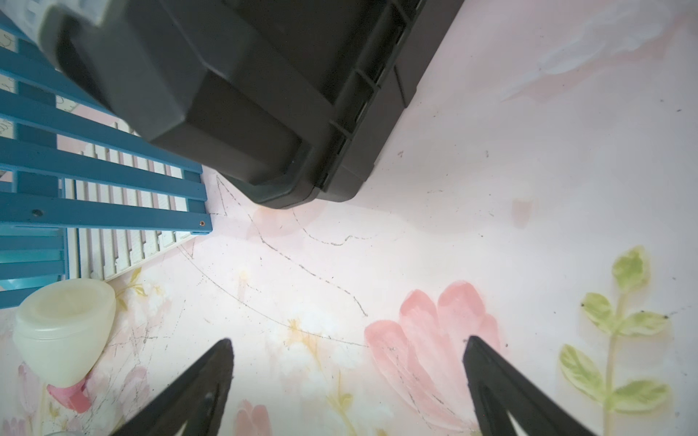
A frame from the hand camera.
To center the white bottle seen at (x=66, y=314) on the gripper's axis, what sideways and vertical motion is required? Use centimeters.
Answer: The gripper should go 33.3 centimeters to the left and 14.2 centimeters down.
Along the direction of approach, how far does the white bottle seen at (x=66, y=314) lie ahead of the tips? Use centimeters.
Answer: It's 14.3 centimeters.
